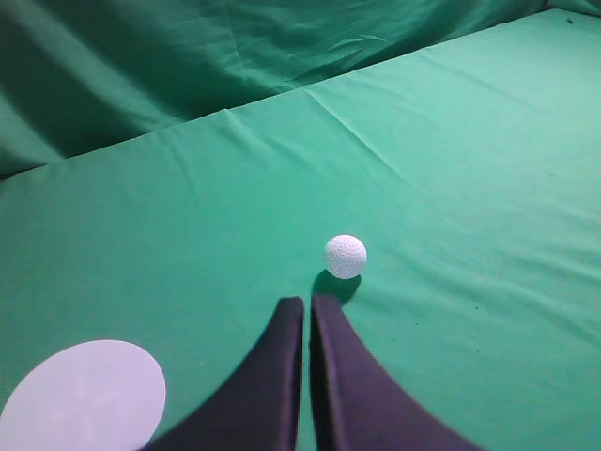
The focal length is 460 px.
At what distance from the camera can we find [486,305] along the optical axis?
393mm

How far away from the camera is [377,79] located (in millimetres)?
746

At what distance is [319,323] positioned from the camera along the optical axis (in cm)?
10.0

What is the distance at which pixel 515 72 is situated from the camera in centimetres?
71.1

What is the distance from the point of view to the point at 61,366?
380mm

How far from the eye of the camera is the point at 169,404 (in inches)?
14.06

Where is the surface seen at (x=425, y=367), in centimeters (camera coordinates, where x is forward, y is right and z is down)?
(35.7, 9.6, 12.1)

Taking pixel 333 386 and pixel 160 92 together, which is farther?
pixel 160 92

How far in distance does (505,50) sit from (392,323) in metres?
0.59

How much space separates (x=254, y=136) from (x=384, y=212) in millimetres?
242

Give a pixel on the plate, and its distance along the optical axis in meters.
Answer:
(83, 394), 0.363 meters

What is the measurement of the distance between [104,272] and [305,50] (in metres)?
0.49

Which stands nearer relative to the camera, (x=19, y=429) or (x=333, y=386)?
(x=333, y=386)

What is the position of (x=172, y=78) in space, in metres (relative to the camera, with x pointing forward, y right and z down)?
(0.694, -0.192, -0.196)

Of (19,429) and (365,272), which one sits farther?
(365,272)

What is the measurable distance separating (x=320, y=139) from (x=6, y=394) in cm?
43.9

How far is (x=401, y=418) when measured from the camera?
0.223 ft

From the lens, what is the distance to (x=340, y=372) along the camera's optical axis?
0.268ft
